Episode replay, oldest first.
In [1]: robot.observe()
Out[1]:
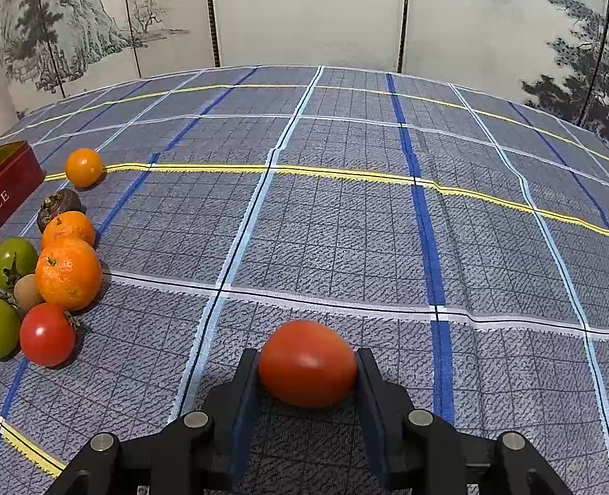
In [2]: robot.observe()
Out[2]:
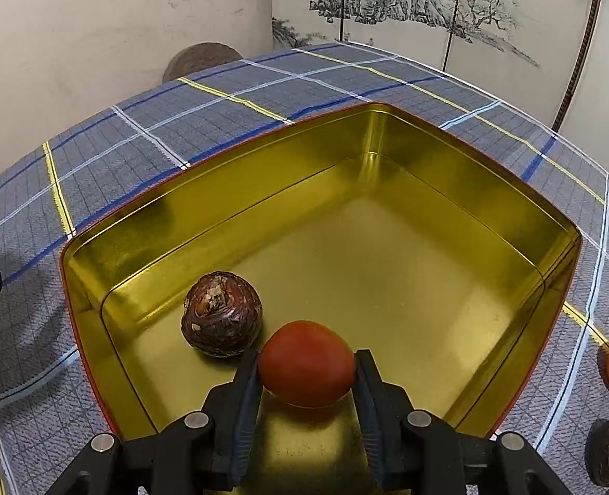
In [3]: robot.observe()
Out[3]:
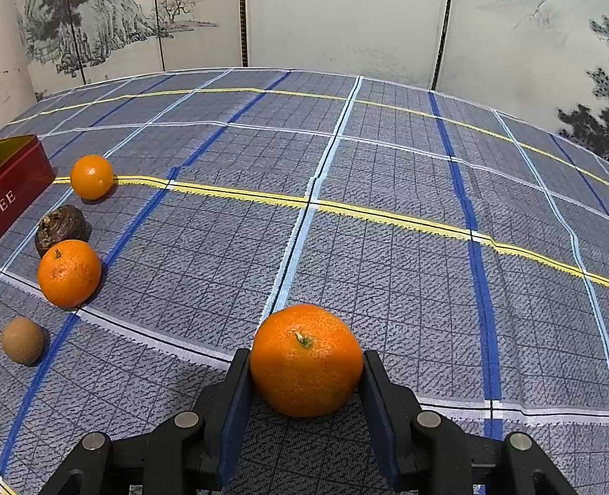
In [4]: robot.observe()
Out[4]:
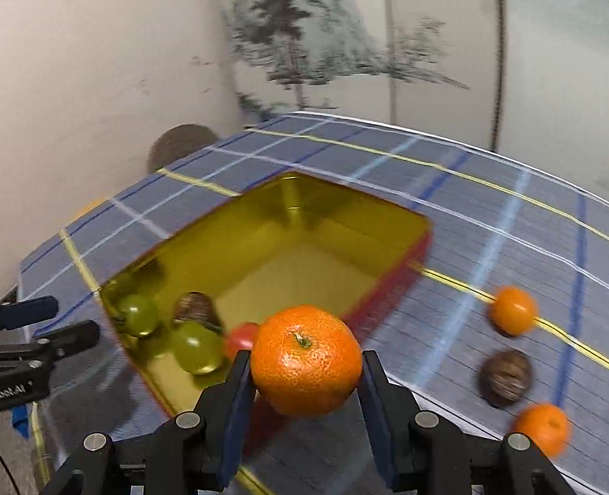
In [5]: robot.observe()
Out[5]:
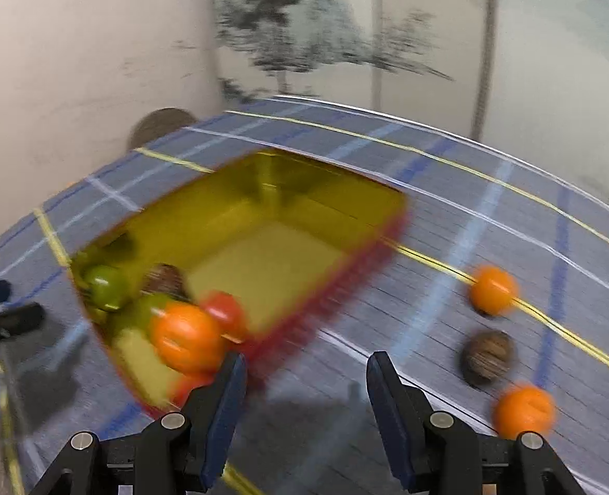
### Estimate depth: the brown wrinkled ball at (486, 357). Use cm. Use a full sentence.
The camera is separated from the brown wrinkled ball at (486, 357) by 16.0 centimetres.

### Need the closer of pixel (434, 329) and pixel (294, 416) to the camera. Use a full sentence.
Between pixel (434, 329) and pixel (294, 416), the lens is nearest to pixel (294, 416).

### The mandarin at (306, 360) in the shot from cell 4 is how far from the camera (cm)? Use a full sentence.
The distance from the camera to the mandarin at (306, 360) in the shot from cell 4 is 9.6 centimetres.

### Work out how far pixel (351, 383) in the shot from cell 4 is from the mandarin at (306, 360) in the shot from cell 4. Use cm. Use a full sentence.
distance from pixel (351, 383) in the shot from cell 4 to the mandarin at (306, 360) in the shot from cell 4 is roughly 1.9 centimetres

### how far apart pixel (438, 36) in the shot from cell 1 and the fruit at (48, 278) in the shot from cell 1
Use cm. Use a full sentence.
A straight line from pixel (438, 36) in the shot from cell 1 to the fruit at (48, 278) in the shot from cell 1 would be 84.8 centimetres long.

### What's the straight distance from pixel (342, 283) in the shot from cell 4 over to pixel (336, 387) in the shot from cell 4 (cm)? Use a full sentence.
Taking depth into account, pixel (342, 283) in the shot from cell 4 and pixel (336, 387) in the shot from cell 4 are 17.4 centimetres apart.

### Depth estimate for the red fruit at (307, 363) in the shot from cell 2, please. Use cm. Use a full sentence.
From the lens, the red fruit at (307, 363) in the shot from cell 2 is about 9.8 centimetres away.

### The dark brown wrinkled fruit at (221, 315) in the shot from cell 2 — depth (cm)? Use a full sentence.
In camera coordinates, the dark brown wrinkled fruit at (221, 315) in the shot from cell 2 has a depth of 13.1 centimetres.

